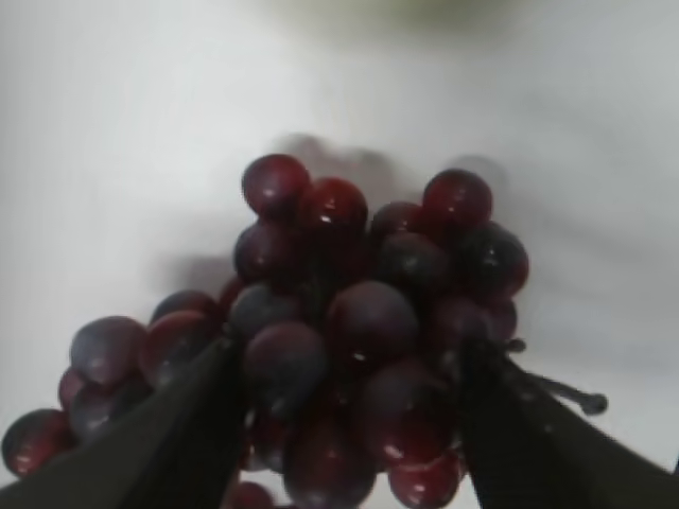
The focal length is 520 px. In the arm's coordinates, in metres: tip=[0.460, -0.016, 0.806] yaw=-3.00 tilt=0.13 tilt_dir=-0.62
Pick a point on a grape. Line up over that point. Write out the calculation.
Grape: pixel (350, 298)
Spot straight below the gripper: (352, 380)
Error right in the image ~ -0.001 m
Error up in the image ~ 0.020 m
Image right, in the arm's axes = (cos(yaw), sin(yaw)) = (cos(-3.00), sin(-3.00)) = (-0.990, -0.141)
Image up, in the arm's axes = (-sin(yaw), cos(yaw)) = (0.141, -0.990)
Move = error right * image right + error up * image up = -0.001 * (-0.990, -0.141) + 0.020 * (0.141, -0.990) = (0.004, -0.020) m
Goal = tip + move = (0.460, -0.016) + (0.004, -0.020) = (0.464, -0.036) m
Length of the move = sqrt(0.004**2 + (-0.020)**2) = 0.02040 m
Lined up already (within 0.02 m)? 0.02040 >= 0.02, so no
